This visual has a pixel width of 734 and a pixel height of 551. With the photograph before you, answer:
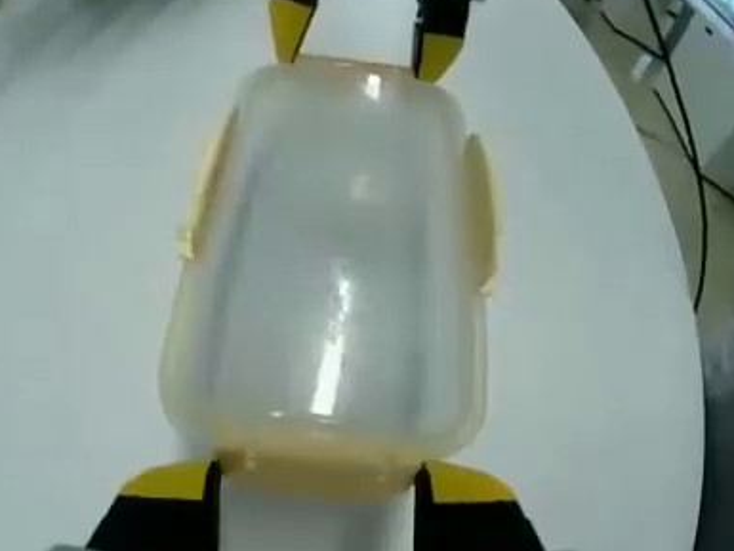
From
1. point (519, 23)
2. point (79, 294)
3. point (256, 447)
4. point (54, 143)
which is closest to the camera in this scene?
point (256, 447)

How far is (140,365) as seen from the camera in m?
0.176

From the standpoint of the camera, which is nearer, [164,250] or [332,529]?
[332,529]

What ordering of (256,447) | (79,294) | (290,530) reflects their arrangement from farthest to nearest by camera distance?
1. (79,294)
2. (290,530)
3. (256,447)

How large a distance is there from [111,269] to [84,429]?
0.091 m

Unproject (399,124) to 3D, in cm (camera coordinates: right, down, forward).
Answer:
(1.9, -8.1, 20.6)

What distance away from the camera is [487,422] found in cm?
19.2

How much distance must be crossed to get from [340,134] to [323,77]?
33 millimetres

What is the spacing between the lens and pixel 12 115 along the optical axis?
0.761ft

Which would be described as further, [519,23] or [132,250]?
[519,23]

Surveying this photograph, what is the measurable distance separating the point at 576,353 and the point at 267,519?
0.636 ft

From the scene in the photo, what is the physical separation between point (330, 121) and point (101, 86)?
0.220m

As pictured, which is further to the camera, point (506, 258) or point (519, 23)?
point (519, 23)

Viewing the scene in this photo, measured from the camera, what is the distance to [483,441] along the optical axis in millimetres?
188

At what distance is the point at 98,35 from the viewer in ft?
0.949

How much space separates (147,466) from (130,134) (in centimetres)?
21.9

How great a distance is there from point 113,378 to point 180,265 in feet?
0.234

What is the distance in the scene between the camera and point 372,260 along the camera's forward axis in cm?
20.5

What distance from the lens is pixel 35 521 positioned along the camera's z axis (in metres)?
0.125

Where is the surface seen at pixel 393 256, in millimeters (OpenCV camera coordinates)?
(14, -10, 207)

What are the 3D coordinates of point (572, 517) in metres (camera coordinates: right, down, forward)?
(0.121, 0.134, 0.176)

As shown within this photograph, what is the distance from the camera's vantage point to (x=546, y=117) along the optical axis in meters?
0.311

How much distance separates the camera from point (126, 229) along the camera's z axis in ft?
0.674
